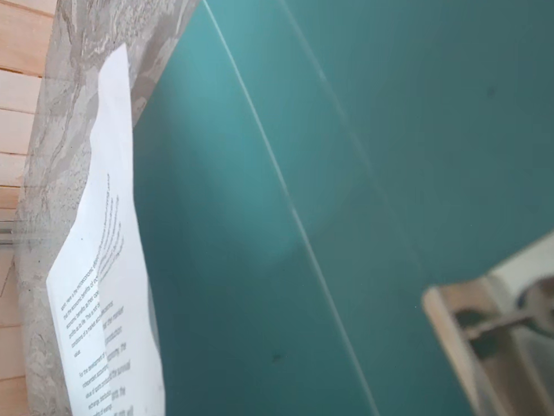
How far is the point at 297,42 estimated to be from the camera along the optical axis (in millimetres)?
103

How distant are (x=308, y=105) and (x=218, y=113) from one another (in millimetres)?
35

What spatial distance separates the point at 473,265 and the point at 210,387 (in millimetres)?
83

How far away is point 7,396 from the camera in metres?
0.42

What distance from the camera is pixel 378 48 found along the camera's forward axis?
3.49 inches

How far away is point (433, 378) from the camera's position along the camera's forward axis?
3.06 inches

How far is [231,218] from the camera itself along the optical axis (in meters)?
0.12

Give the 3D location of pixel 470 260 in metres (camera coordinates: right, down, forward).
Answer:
(0.029, 0.009, 0.075)

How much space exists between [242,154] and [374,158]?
0.04 m

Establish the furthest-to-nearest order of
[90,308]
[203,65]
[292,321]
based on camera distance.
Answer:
1. [90,308]
2. [203,65]
3. [292,321]

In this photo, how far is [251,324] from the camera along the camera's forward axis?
0.11m

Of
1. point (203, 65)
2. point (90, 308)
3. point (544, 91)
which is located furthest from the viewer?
point (90, 308)

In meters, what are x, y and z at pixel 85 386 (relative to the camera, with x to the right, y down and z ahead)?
(-0.117, 0.106, 0.207)

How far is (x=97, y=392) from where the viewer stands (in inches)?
7.54

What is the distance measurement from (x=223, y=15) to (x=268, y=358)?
0.10m

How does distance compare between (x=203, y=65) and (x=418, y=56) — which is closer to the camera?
(x=418, y=56)

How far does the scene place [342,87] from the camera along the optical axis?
0.307ft

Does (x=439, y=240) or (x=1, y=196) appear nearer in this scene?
(x=439, y=240)

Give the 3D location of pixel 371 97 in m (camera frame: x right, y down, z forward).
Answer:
(0.017, -0.020, 0.089)

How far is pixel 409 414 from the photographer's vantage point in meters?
0.08

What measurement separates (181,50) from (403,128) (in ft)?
0.29
